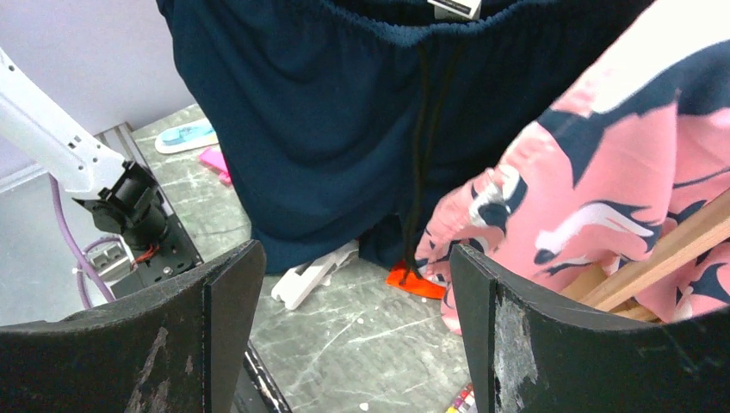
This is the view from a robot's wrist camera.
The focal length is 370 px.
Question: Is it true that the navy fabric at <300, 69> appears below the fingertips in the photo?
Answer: No.

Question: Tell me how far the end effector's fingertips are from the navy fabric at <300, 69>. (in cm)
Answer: The gap is 19.1 centimetres.

